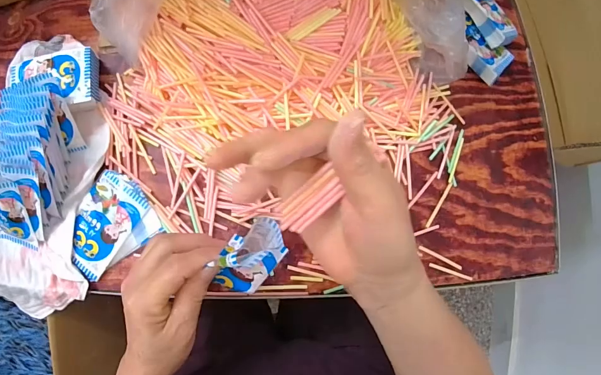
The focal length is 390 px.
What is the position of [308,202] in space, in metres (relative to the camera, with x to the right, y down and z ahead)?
(0.005, 0.009, 0.223)

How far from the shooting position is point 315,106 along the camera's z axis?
1.349ft

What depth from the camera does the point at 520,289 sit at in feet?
3.115

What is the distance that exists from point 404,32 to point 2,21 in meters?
0.552

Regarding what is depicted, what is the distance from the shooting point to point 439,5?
0.323 metres

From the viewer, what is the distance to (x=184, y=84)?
15.25 inches

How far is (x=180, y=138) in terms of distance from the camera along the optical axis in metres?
0.405

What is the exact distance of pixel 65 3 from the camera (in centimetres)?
42.7

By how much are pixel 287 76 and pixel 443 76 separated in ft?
0.667

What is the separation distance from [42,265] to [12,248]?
0.049 meters

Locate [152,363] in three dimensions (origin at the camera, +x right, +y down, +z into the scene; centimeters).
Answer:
(-11.2, 13.9, 26.9)

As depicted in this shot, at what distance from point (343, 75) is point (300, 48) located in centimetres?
5.5

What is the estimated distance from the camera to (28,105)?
0.322m

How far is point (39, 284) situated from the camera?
359mm

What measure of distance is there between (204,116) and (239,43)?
0.285 feet

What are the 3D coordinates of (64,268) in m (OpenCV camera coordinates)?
(-0.253, 0.088, 0.363)

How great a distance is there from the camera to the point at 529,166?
0.467m
